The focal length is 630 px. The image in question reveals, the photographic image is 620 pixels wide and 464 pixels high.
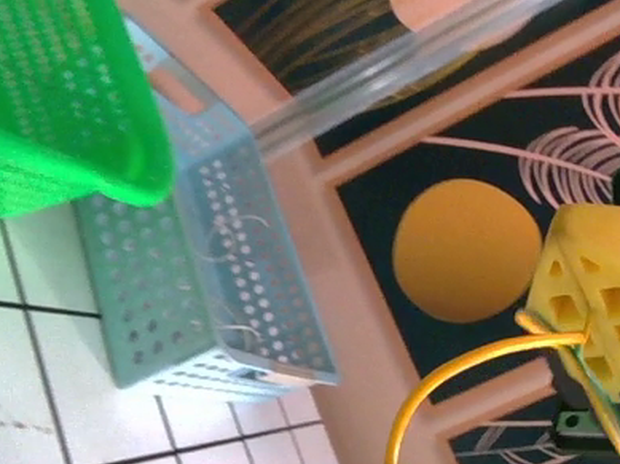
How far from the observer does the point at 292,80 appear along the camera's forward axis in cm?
80.8

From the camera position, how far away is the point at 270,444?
565 millimetres

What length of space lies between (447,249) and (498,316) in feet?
0.34

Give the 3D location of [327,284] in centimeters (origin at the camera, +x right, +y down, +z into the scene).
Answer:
(2.4, 6.8, 80.9)

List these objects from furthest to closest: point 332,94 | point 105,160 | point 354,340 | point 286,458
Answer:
1. point 332,94
2. point 354,340
3. point 286,458
4. point 105,160

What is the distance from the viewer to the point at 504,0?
0.77 meters

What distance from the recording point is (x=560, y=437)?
9.59 inches

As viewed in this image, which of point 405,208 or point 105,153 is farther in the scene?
point 405,208

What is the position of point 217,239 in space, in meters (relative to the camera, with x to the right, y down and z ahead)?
(-0.091, 0.009, 0.644)

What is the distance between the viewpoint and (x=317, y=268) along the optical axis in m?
0.82

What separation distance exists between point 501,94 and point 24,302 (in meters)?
0.61

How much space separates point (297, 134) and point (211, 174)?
0.21m

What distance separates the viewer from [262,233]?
0.63 meters

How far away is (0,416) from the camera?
1.059ft

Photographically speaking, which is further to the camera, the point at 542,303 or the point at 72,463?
the point at 72,463

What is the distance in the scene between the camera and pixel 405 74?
31.98 inches

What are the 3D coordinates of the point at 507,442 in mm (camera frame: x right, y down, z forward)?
(226, 241, 689)

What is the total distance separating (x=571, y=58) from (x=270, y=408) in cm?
54.5

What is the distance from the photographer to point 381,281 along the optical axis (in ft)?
2.58

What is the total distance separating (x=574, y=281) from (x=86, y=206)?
364mm

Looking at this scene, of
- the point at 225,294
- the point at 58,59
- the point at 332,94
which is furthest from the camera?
the point at 332,94

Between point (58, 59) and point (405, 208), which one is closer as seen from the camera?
point (58, 59)

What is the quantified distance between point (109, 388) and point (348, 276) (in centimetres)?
43.5
